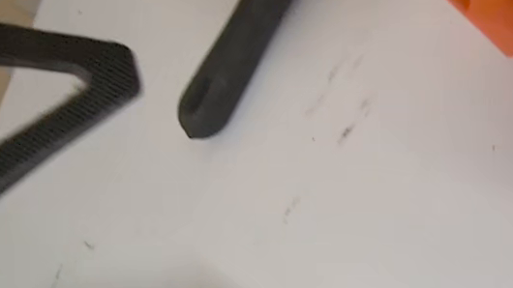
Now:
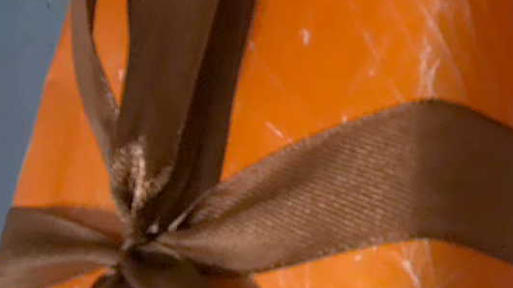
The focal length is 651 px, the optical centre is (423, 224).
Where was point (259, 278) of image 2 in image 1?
out of view
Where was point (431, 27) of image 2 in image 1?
out of view
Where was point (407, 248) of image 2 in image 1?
out of view
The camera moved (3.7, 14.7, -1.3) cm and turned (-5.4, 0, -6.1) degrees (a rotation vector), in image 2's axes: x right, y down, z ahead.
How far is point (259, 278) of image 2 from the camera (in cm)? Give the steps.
Match in image 1: out of view, so can't triangulate
Depth by eye ≈ 11.3 cm
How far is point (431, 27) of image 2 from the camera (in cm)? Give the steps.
Match in image 1: out of view, so can't triangulate
Depth by eye ≈ 10.7 cm
